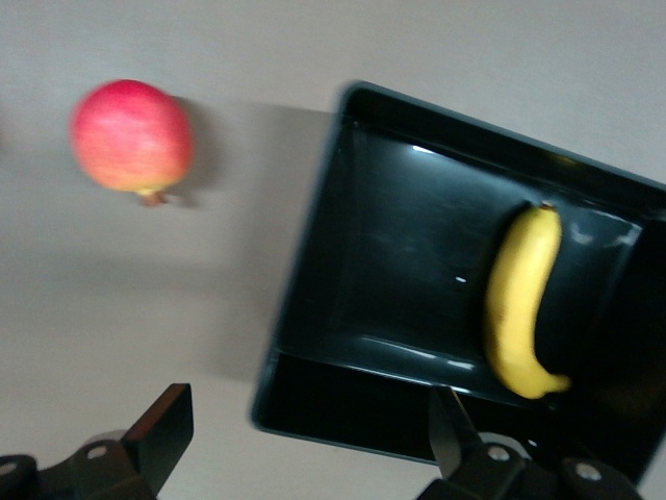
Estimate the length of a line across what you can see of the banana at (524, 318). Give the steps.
Real size ≈ 17.3 cm
Edge pixels: (518, 214), (529, 398)
Size in the image = √((529 - 518)² + (398 - 214)²) = 184 px
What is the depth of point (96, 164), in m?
0.27
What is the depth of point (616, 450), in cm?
34.8
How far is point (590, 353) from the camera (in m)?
0.40
